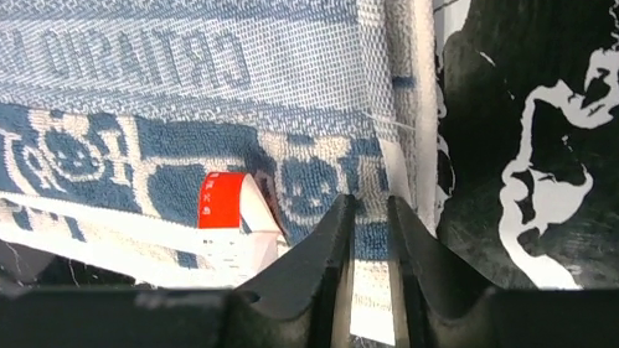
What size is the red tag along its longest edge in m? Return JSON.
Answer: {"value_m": 0.017}
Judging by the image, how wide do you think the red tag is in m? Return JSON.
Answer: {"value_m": 0.012}
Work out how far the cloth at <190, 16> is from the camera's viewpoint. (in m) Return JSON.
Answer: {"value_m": 0.143}
